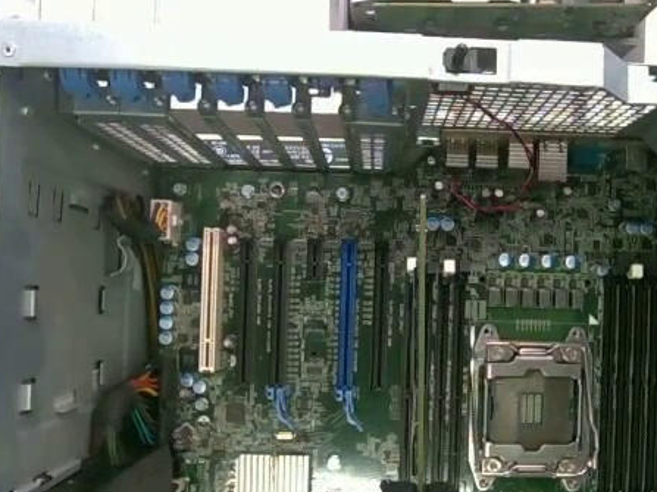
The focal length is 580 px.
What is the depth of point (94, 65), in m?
0.207
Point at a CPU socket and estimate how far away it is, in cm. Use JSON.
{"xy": [531, 422], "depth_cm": 35.8}
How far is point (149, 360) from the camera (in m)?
0.343
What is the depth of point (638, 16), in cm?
31.2
